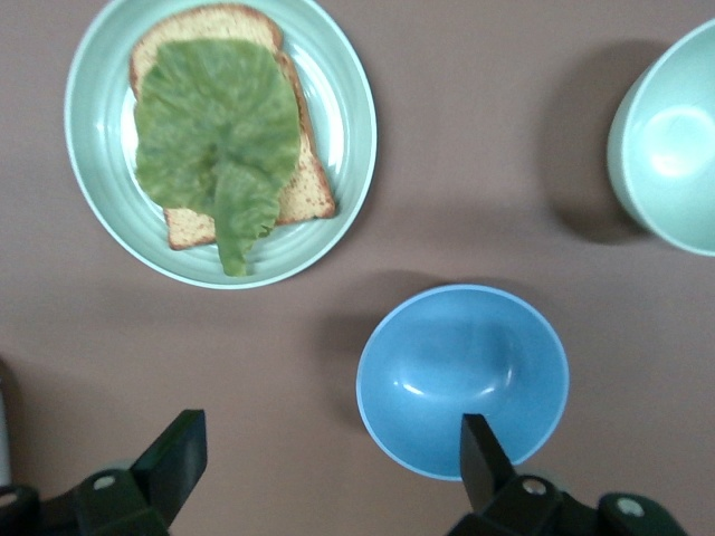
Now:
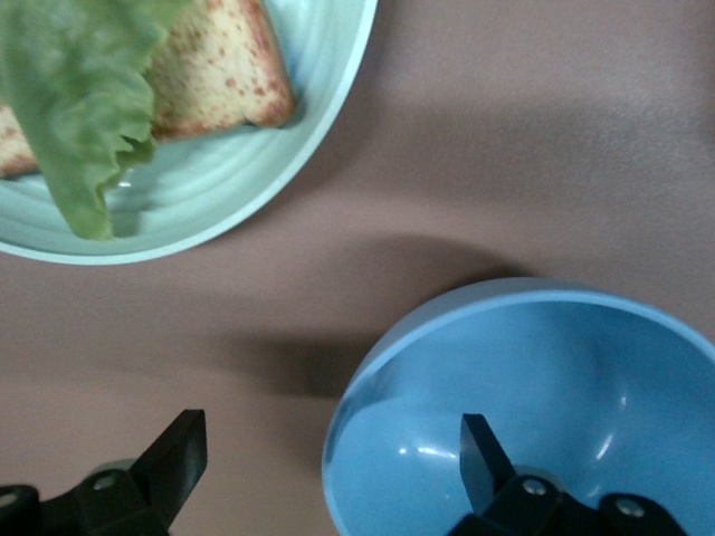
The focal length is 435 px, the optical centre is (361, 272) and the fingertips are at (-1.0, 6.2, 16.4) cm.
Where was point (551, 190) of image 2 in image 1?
[465, 242]
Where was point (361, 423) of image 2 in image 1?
[374, 362]
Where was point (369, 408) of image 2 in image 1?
[379, 353]
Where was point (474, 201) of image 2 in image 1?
[426, 250]
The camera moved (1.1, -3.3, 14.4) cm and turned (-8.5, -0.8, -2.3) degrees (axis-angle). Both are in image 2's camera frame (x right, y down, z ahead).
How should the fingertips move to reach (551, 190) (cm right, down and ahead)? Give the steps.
Match in image 1: (465, 242)
Lens distortion: small
Without the rotation = (465, 242) rotated by (8.5, 0.8, 2.3) degrees = (476, 180)
Shift in x = 476 − 551 = -75 px
Pixels from centre = 476 − 361 = 115 px
Depth = (focal length × move right − pixels from centre × move ahead) / shift = (435 × 1.1 − 115 × 14.4) / (-75) = (478.5 − 1656) / (-75) = -1177.5 / (-75) = 15.7 cm
Right of the camera = (x − centre x) × depth / focal length = (551 − 361) × 15.7 / 435 = 6.9 cm
Down from the camera = (y − centre y) × depth / focal length = (190 − 272) × 15.7 / 435 = -3.0 cm
Offset = (right, down, depth) − fingertips = (6.9, -3.0, 15.7) − (-1.0, 6.2, 16.4) = (7.9, -9.2, -0.7) cm
Is that point where the fingertips would close? no
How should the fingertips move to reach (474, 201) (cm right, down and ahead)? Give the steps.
Match in image 1: (426, 250)
Lens distortion: small
Without the rotation = (426, 250) rotated by (8.5, 0.8, 2.3) degrees = (436, 187)
Shift in x = 436 − 474 = -38 px
Pixels from centre = 436 − 361 = 75 px
Depth = (focal length × move right − pixels from centre × move ahead) / shift = (435 × 1.1 − 75 × 14.4) / (-38) = (478.5 − 1080) / (-38) = -601.5 / (-38) = 15.8 cm
Right of the camera = (x − centre x) × depth / focal length = (474 − 361) × 15.8 / 435 = 4.1 cm
Down from the camera = (y − centre y) × depth / focal length = (201 − 272) × 15.8 / 435 = -2.6 cm
Offset = (right, down, depth) − fingertips = (4.1, -2.6, 15.8) − (-1.0, 6.2, 16.4) = (5.1, -8.8, -0.6) cm
Is that point where the fingertips would close? no
